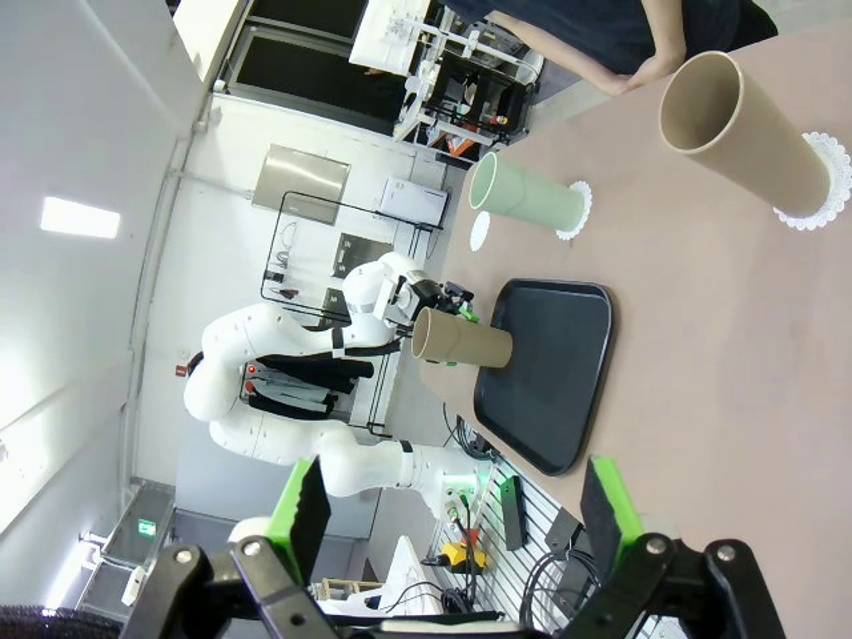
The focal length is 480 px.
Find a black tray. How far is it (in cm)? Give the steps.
Location: (537, 402)
Opposite edges: (522, 454), (564, 282)
Span in pixels = sqrt((564 - 522)^2 + (454 - 282)^2) = 177 px
Real span ≈ 26.5 cm
Distance = focal length * real span / span in pixels = 480 * 26.5 / 177 = 71.9 cm
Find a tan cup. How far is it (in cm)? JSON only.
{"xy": [774, 159], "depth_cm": 26.4}
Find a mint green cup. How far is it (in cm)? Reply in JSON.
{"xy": [503, 189], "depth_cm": 64.0}
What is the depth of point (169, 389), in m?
4.304
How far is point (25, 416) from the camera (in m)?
2.133
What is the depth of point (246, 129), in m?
4.138
